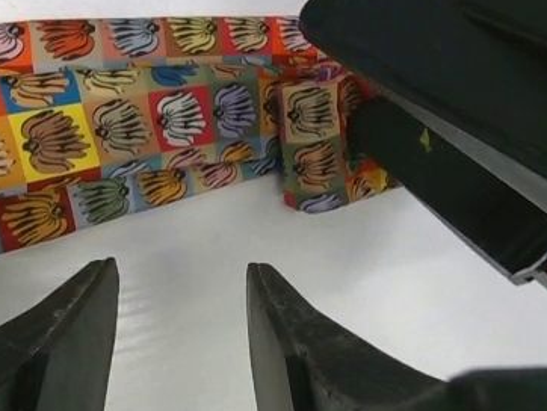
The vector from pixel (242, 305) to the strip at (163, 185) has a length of 6 centimeters.
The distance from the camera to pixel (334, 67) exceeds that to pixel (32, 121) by 6 centimeters.
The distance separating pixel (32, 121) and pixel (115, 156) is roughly 3 centimeters.
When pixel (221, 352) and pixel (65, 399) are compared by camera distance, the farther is pixel (221, 352).
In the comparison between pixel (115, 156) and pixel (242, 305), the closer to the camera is pixel (115, 156).
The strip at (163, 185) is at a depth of 20 centimeters.
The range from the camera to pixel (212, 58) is 21 centimeters.
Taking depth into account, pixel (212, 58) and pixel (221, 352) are 11 centimeters apart.
